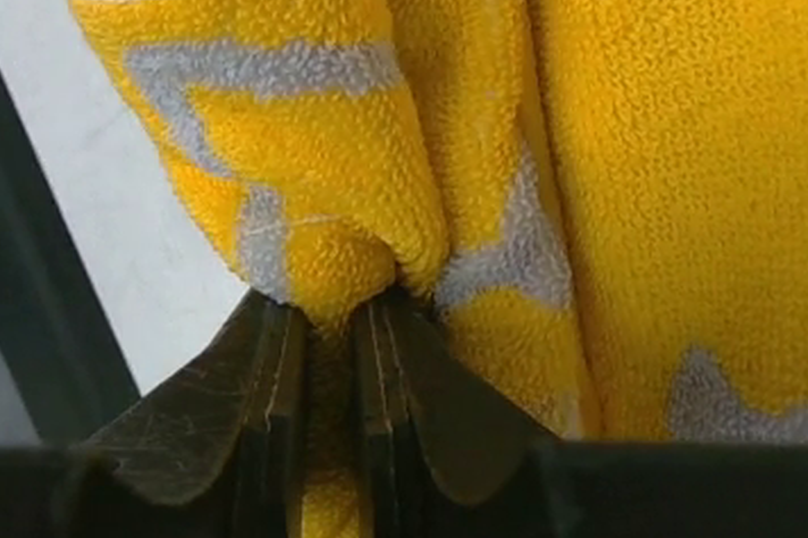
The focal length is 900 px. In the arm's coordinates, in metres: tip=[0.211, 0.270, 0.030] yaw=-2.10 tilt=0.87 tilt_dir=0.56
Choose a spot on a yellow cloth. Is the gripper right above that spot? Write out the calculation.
Yellow cloth: pixel (332, 314)
Spot straight below the gripper: (422, 228)
Gap right in the picture ≈ 0.021 m (as if seen from straight overhead; perspective puts the point's pixel left of the landing spot)
Gap up in the picture ≈ 0.014 m (as if seen from straight overhead; perspective puts the point's pixel below the landing spot)
Picture right, in the arm's axes = (cos(yaw), sin(yaw)) = (cos(-2.10), sin(-2.10)) = (-0.505, -0.863)
Picture up, in the arm's axes = (-sin(yaw), cos(yaw)) = (0.863, -0.505)
Move = gap right * picture right + gap up * picture up = 0.021 * (-0.505, -0.863) + 0.014 * (0.863, -0.505) = (0.001, -0.025) m
Goal = tip + move = (0.211, 0.270) + (0.001, -0.025) = (0.212, 0.245) m
Distance to move = sqrt(0.001^2 + (-0.025)^2) = 0.025 m
Lined up (within 0.02 m)? 0.025 >= 0.02, so no
